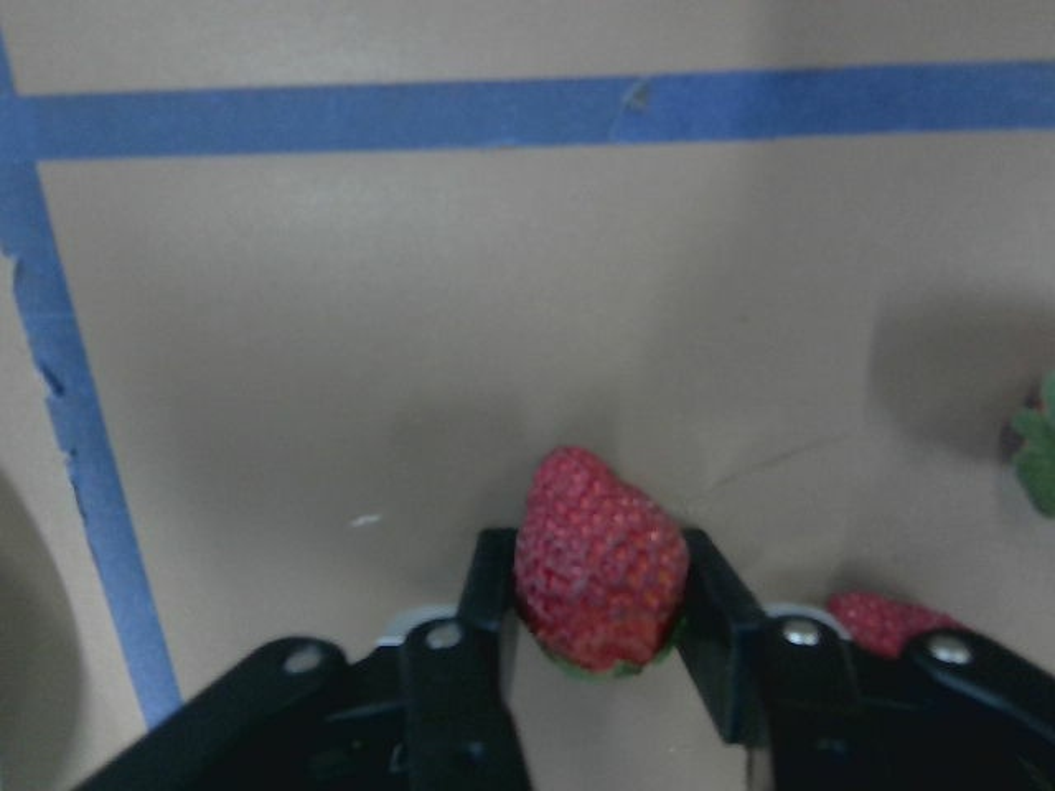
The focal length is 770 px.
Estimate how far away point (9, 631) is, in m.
0.158
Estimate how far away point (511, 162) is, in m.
0.120
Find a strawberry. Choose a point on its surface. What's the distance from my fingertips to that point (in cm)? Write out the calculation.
Where the fingertips would meet: at (596, 579), depth: about 15.9 cm
Strawberry: at (602, 559), depth: about 12.3 cm
Ahead = object depth - fingertip depth = 12.3 - 15.9 = -3.6 cm
Right of the fingertips: about -0.2 cm
Down from the fingertips: about -1.2 cm
Straight-line distance = sqrt(ahead^2 + right^2 + down^2) = sqrt((-3.6)^2 + (-0.2)^2 + (-1.2)^2) = 3.8 cm
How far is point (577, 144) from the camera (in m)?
0.119
